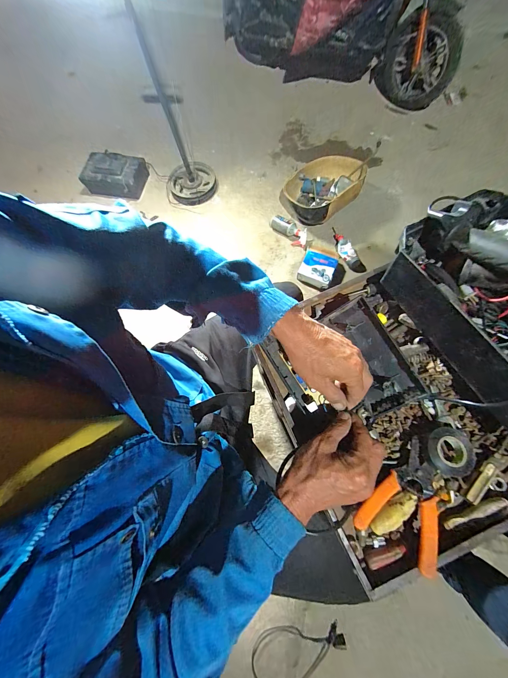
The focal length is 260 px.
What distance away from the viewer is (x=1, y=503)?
0.155m

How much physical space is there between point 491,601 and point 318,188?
5.241ft

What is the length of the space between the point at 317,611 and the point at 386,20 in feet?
8.940

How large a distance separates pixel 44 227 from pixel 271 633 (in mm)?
1274

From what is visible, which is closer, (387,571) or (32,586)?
(32,586)

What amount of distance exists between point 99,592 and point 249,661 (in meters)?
1.053

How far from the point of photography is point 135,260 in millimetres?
286

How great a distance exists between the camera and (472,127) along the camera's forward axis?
146.3cm

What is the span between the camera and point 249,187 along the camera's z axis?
4.865 ft

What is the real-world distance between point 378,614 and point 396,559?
0.818 m

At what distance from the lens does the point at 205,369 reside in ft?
1.850

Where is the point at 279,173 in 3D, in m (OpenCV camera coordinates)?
(0.150, -0.961, 1.501)

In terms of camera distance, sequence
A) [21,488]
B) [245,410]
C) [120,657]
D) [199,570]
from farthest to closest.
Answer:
1. [245,410]
2. [199,570]
3. [120,657]
4. [21,488]

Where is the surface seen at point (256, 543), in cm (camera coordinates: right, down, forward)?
(0.3, 22.1, 27.9)

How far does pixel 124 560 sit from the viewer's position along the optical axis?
0.755 feet

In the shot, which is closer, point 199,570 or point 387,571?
point 199,570

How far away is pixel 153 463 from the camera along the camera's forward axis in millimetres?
268

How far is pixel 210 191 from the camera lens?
142.5 centimetres

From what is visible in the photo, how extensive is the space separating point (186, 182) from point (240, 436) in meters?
1.410

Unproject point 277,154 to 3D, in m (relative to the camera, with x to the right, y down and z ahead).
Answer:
(0.138, -1.099, 1.544)

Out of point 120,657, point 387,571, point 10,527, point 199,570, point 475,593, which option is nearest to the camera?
point 10,527

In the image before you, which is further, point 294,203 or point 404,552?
point 294,203

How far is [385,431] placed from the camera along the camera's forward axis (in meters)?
0.404
